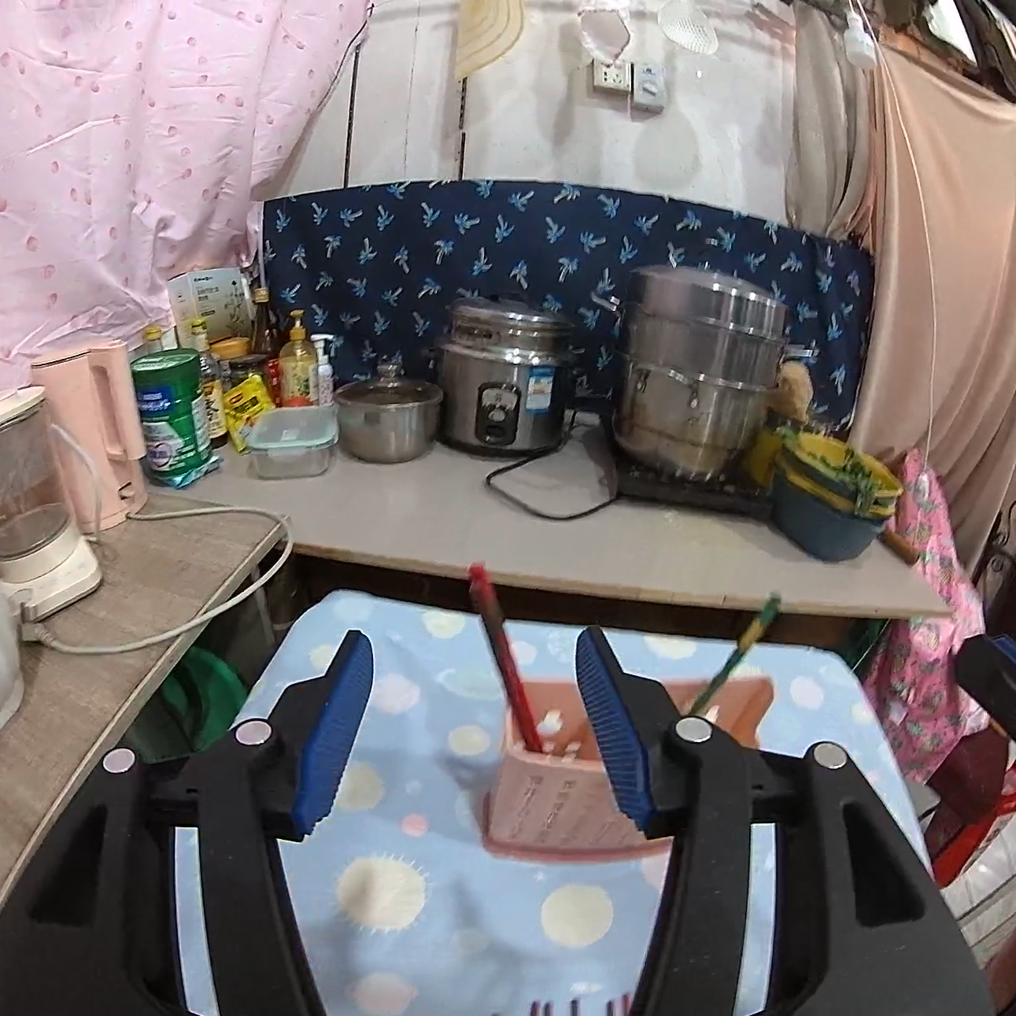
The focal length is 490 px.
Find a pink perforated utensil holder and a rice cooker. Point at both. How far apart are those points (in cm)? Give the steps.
Pink perforated utensil holder: at (551, 807), depth ≈ 24.9 cm
Rice cooker: at (503, 353), depth ≈ 75.2 cm
Gap in the image plane ≈ 43.1 cm
Depth gap = 75.2 - 24.9 = 50.3 cm
Distance = sqrt(gap in the image plane^2 + depth gap^2) = sqrt(43.1^2 + 50.3^2) = 66.2 cm
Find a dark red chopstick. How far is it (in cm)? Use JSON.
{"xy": [481, 588], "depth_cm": 23.9}
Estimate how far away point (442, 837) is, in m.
0.30
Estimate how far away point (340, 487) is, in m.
0.72
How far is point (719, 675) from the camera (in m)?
0.26
